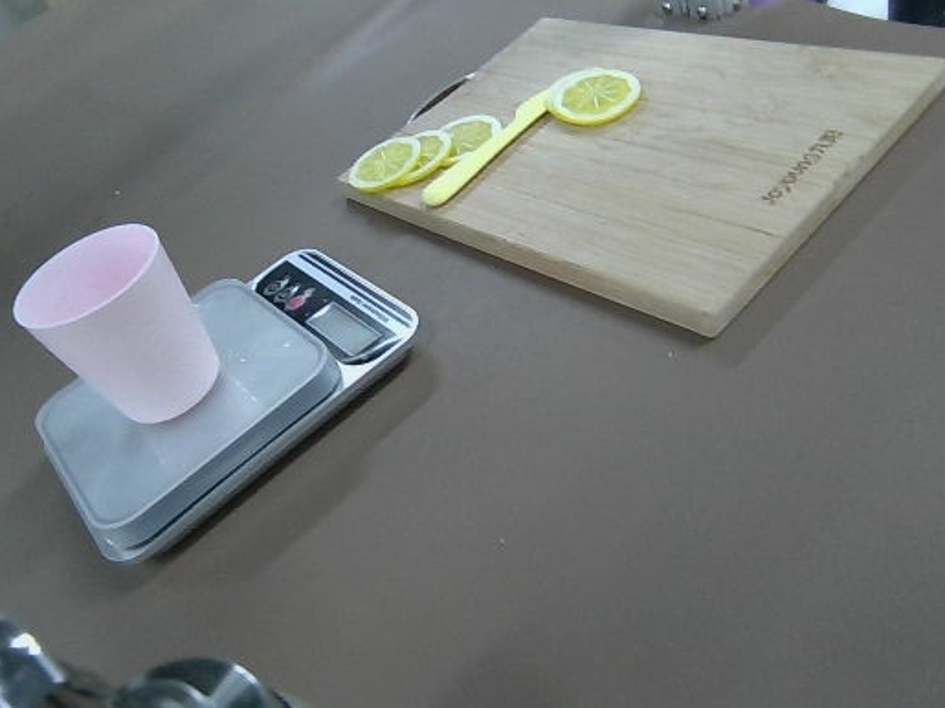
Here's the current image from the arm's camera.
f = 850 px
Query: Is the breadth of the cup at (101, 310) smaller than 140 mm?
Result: yes
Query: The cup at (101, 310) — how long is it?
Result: close to 104 mm
